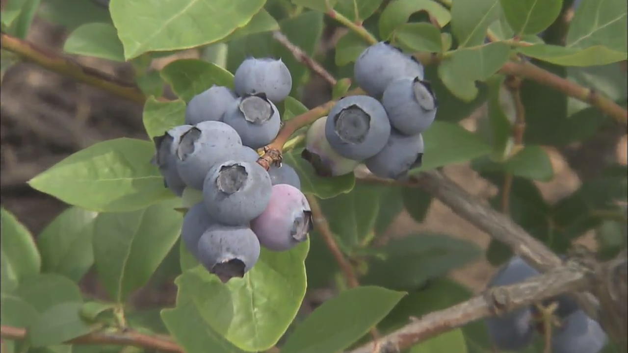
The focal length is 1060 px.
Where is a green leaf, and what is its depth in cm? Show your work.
Location: (106, 181)
Opposite edges: (28, 181), (160, 174)
Span in the image = sqrt((160 - 28)**2 + (181 - 174)**2) = 132 px
True span ~ 3.4 cm
Depth = focal length * true span / span in the image = 1060 * 3.4 / 132 = 27.3 cm
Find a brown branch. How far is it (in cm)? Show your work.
Location: (484, 306)
Opposite edges: (351, 352), (590, 270)
Span in the image = sqrt((590 - 351)**2 + (352 - 270)**2) = 253 px
True span ~ 6.8 cm
Depth = focal length * true span / span in the image = 1060 * 6.8 / 253 = 28.5 cm
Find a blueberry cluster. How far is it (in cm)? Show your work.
Location: (235, 172)
Opposite edges: (237, 276), (243, 62)
Span in the image = sqrt((243 - 237)**2 + (276 - 62)**2) = 214 px
True span ~ 4.8 cm
Depth = focal length * true span / span in the image = 1060 * 4.8 / 214 = 23.8 cm
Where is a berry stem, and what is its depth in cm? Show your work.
Location: (353, 26)
Opposite edges: (327, 10), (377, 42)
Span in the image = sqrt((377 - 327)**2 + (42 - 10)**2) = 59 px
True span ~ 1.6 cm
Depth = focal length * true span / span in the image = 1060 * 1.6 / 59 = 28.7 cm
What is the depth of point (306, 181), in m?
0.269
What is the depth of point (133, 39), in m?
0.248
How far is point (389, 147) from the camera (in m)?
0.260
